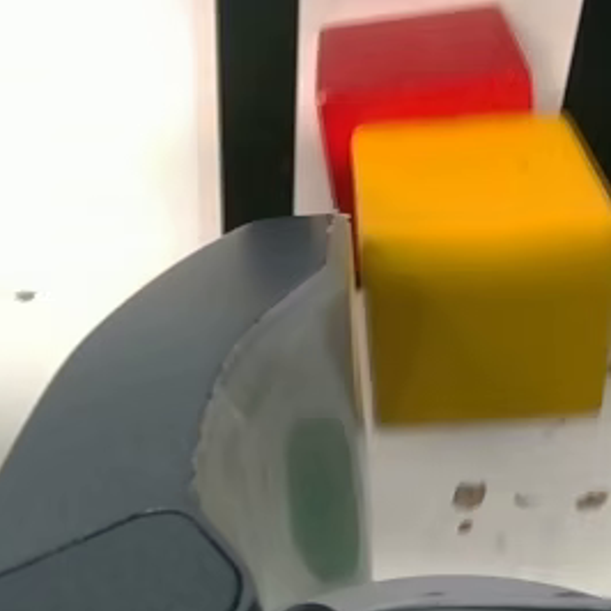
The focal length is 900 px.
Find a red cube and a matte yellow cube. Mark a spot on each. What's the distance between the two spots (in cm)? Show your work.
Red cube: at (432, 65), depth ≈ 17.2 cm
Matte yellow cube: at (490, 221), depth ≈ 13.7 cm
Difference in the image plane ≈ 3.4 cm
Depth difference = 17.2 − 13.7 = 3.5 cm
Straight-line distance = √(difference in the image plane² + depth difference²) = √(3.4² + 3.5²) = 4.9 cm
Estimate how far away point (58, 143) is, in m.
0.212
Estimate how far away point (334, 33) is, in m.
0.194
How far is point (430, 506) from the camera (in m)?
0.286
